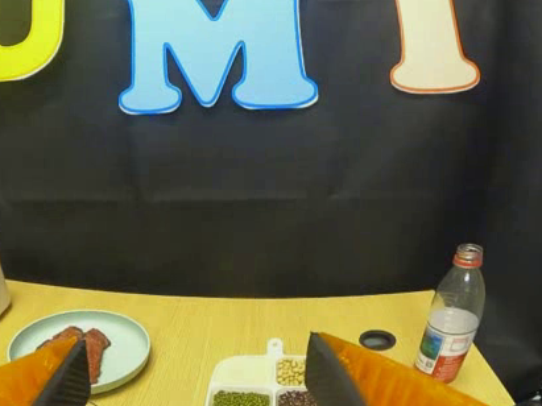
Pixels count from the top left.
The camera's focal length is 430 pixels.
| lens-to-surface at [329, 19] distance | 658mm |
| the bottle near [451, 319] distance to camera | 396mm |
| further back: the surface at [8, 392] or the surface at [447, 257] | the surface at [447, 257] |
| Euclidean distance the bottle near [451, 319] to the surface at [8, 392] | 407mm |
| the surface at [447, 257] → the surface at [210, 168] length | 500mm |
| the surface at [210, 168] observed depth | 730mm |
